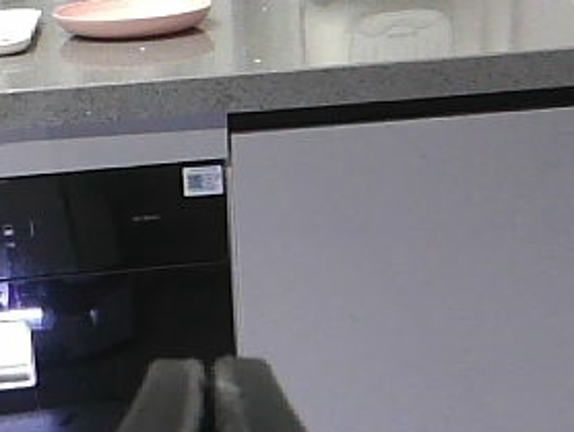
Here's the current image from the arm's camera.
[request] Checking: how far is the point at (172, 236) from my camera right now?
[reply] Roughly 1060 mm.
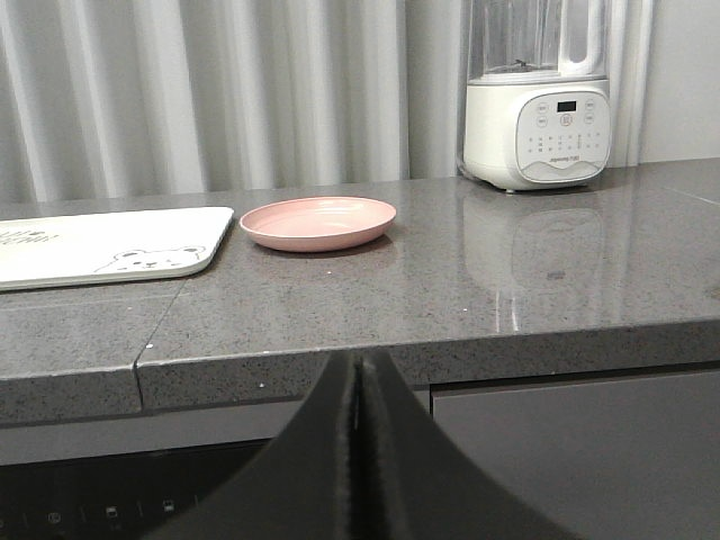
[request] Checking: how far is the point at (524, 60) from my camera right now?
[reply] Roughly 923 mm.
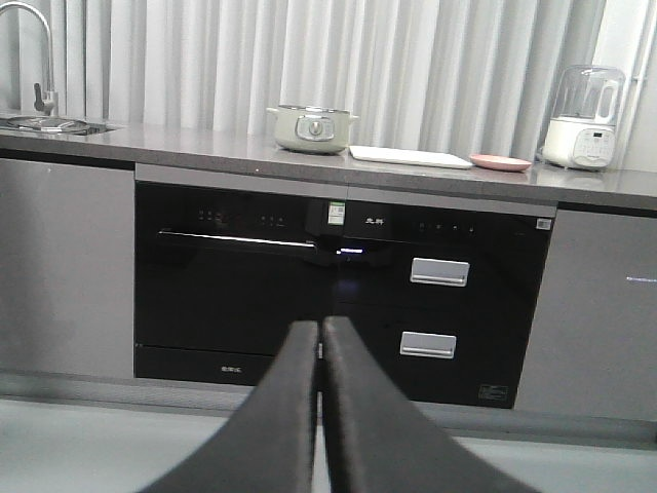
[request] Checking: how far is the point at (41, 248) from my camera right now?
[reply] Roughly 1424 mm.
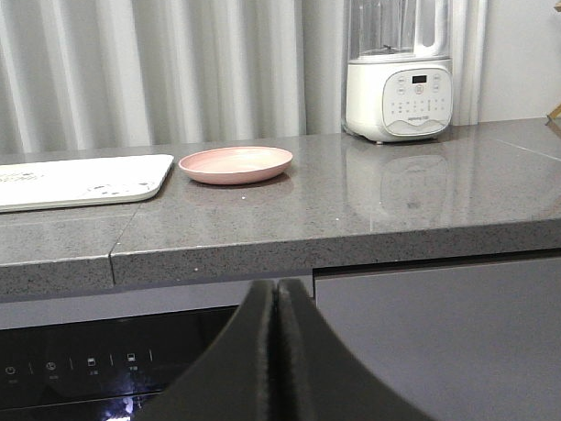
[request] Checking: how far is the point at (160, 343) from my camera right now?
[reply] Roughly 566 mm.
